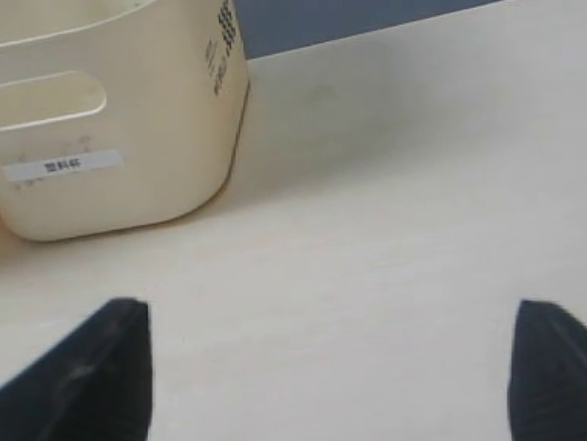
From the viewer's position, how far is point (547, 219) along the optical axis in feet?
1.343

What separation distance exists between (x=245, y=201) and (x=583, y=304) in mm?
223

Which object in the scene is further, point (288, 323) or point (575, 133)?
point (575, 133)

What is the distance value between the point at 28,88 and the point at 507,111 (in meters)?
0.304

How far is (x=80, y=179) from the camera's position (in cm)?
46.7

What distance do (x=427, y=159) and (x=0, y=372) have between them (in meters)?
0.274

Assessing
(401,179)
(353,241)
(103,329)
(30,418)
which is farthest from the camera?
(401,179)

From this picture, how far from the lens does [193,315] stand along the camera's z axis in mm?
420

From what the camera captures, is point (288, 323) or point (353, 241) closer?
point (288, 323)

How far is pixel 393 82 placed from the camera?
1.891 ft

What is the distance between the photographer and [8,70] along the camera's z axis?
41.4 centimetres

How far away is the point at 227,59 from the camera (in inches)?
21.57

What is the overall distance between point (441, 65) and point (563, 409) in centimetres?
51.0

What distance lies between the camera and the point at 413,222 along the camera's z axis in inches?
17.13

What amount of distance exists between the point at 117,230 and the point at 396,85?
0.758 feet

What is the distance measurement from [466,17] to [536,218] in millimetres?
286

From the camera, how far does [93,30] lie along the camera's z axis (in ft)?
1.313

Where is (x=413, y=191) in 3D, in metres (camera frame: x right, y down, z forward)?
(0.073, -0.017, 0.459)

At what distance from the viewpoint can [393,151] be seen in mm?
499

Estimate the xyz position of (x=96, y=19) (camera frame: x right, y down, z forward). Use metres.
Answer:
(-0.167, -0.171, 0.645)

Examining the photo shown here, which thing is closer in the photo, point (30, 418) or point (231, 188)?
point (30, 418)

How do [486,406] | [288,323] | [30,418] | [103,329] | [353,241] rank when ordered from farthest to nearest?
[353,241] > [288,323] > [486,406] > [103,329] > [30,418]

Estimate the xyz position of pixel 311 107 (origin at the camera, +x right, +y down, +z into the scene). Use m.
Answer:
(0.014, -0.087, 0.576)
